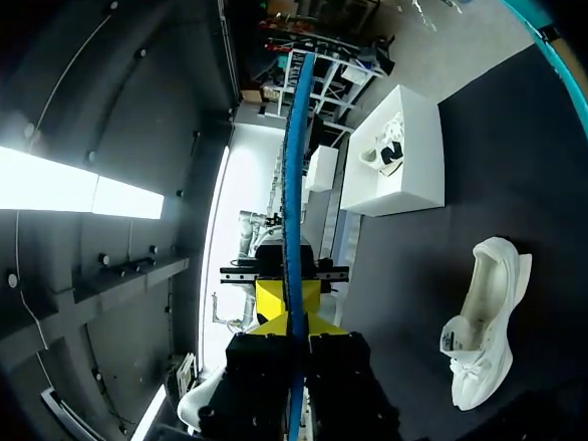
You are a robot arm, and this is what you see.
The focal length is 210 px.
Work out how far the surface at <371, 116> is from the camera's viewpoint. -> About 589 millimeters from the camera.
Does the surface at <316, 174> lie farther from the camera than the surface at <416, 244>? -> Yes
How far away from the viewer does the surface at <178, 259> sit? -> Looks like 4044 millimeters.
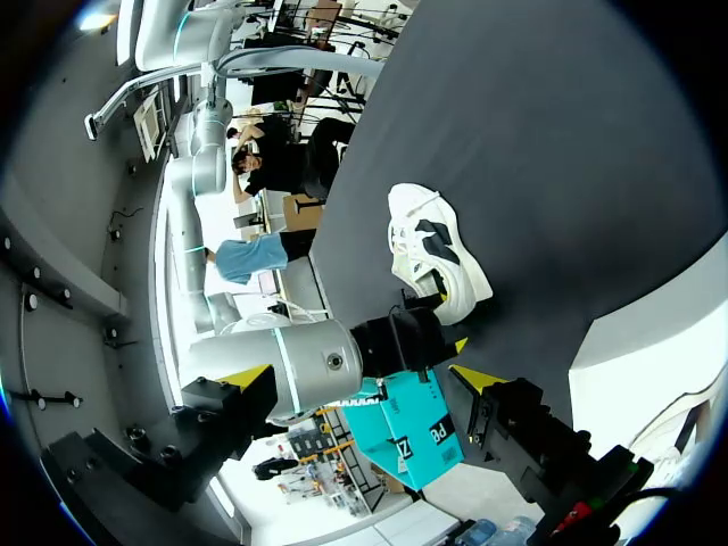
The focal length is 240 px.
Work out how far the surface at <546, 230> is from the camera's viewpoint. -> About 250 millimeters from the camera.
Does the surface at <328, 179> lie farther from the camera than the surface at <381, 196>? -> Yes
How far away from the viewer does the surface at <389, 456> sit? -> Looks like 627 millimeters.
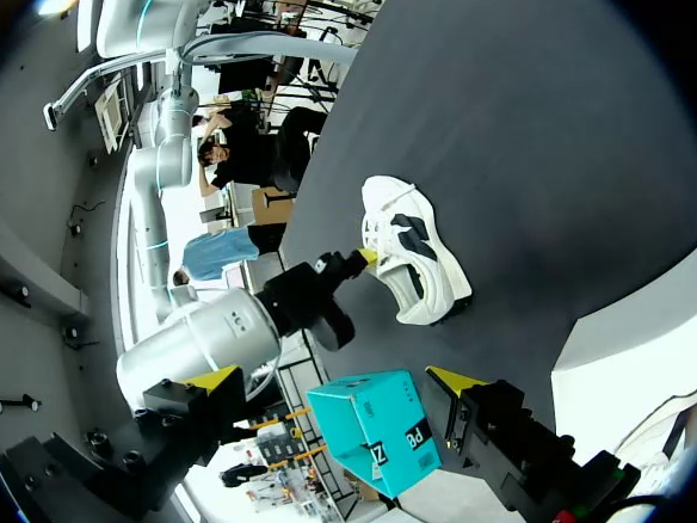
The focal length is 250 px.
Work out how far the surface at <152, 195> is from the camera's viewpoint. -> About 479 millimeters from the camera.
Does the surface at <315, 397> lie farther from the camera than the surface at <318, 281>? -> Yes
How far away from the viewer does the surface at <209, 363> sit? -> Looks like 202 millimeters.
